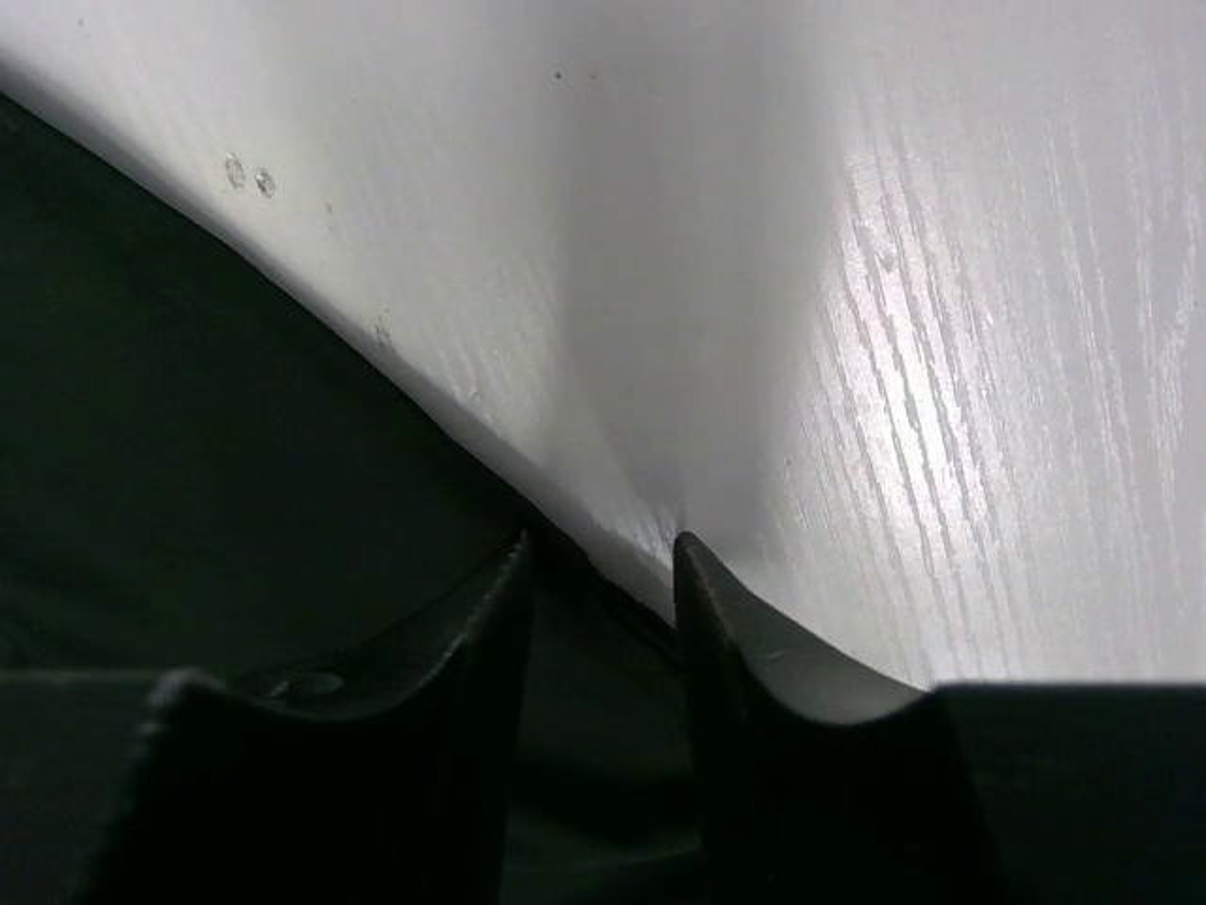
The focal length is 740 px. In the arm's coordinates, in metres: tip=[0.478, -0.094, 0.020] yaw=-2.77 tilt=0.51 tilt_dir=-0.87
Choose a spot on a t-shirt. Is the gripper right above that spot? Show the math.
T-shirt: pixel (189, 434)
Spot straight below the gripper: (607, 535)
Gap right in the picture ≈ -0.090 m
Gap up in the picture ≈ 0.018 m
Picture right, in the arm's axes = (cos(yaw), sin(yaw)) = (cos(-2.77), sin(-2.77)) = (-0.932, -0.363)
Picture up, in the arm's axes = (-sin(yaw), cos(yaw)) = (0.363, -0.932)
Move = gap right * picture right + gap up * picture up = -0.090 * (-0.932, -0.363) + 0.018 * (0.363, -0.932) = (0.090, 0.016) m
Target = tip + move = (0.478, -0.094) + (0.090, 0.016) = (0.568, -0.078) m
Distance to move = sqrt(0.090^2 + 0.016^2) = 0.091 m
Lined up (within 0.02 m)? 0.091 >= 0.02, so no
